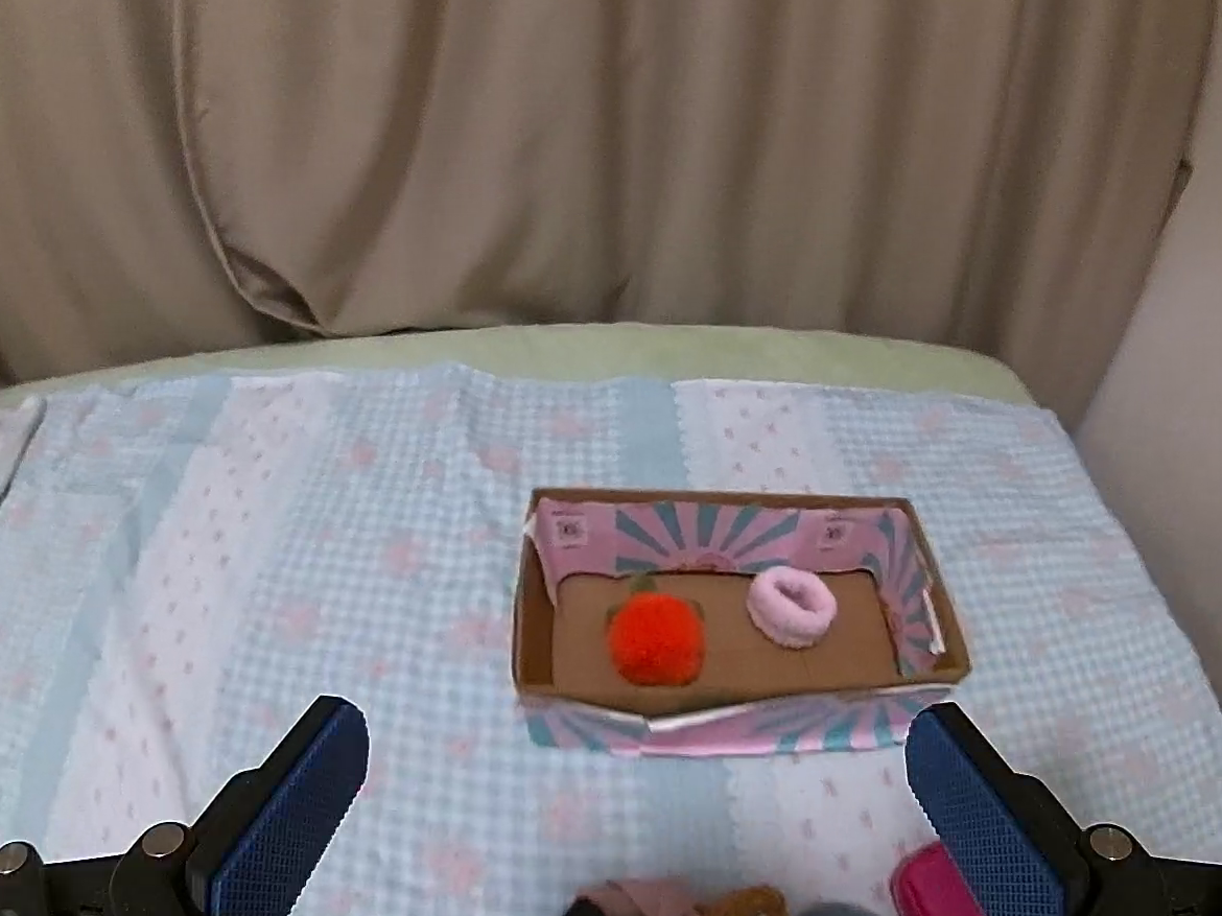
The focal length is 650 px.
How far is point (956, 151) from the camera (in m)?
0.715
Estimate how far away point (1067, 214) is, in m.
0.710
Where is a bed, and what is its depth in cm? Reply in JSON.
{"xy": [326, 564], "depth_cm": 55.4}
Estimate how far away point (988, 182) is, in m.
0.752
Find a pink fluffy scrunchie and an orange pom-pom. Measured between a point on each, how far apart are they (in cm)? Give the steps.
Pink fluffy scrunchie: pixel (789, 606), depth ≈ 50.3 cm
Orange pom-pom: pixel (657, 642), depth ≈ 47.1 cm
Difference across the image ≈ 10.8 cm
Depth difference = 50.3 - 47.1 = 3.2 cm
Straight-line distance = √(difference across the image² + depth difference²) = √(10.8² + 3.2²) = 11.3 cm
